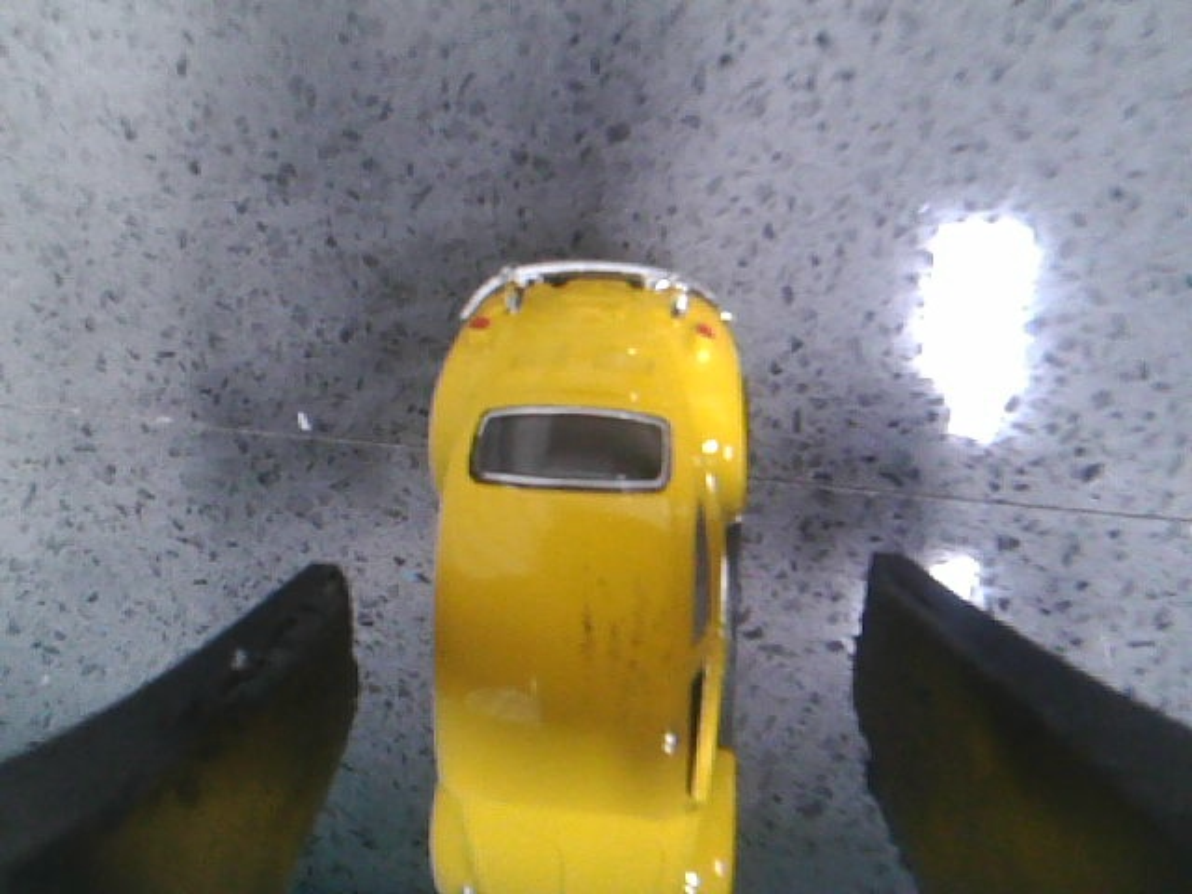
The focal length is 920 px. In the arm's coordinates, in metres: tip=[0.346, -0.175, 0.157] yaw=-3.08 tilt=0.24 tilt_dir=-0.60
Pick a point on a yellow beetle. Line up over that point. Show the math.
Yellow beetle: pixel (589, 446)
Spot straight below the gripper: (594, 671)
Offset right in the image ≈ -0.003 m
Offset up in the image ≈ 0.027 m
Image right, in the arm's axes = (cos(yaw), sin(yaw)) = (cos(-3.08), sin(-3.08)) = (-0.998, -0.062)
Image up, in the arm's axes = (-sin(yaw), cos(yaw)) = (0.062, -0.998)
Move = offset right * image right + offset up * image up = -0.003 * (-0.998, -0.062) + 0.027 * (0.062, -0.998) = (0.005, -0.027) m
Target = tip + move = (0.346, -0.175) + (0.005, -0.027) = (0.351, -0.202) m
Length of the move = sqrt(0.005^2 + (-0.027)^2) = 0.027 m
Already lined up (within 0.02 m)? 0.027 >= 0.02, so no
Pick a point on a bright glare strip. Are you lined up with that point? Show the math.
Bright glare strip: pixel (978, 287)
Spot straight below the gripper: (594, 671)
Offset right in the image ≈ 0.048 m
Offset up in the image ≈ 0.048 m
Image right, in the arm's axes = (cos(yaw), sin(yaw)) = (cos(-3.08), sin(-3.08)) = (-0.998, -0.062)
Image up, in the arm's axes = (-sin(yaw), cos(yaw)) = (0.062, -0.998)
Move = offset right * image right + offset up * image up = 0.048 * (-0.998, -0.062) + 0.048 * (0.062, -0.998) = (-0.045, -0.051) m
Target = tip + move = (0.346, -0.175) + (-0.045, -0.051) = (0.301, -0.226) m
Length of the move = sqrt((-0.045)^2 + (-0.051)^2) = 0.068 m
Lined up (within 0.02 m)? 0.068 >= 0.02, so no
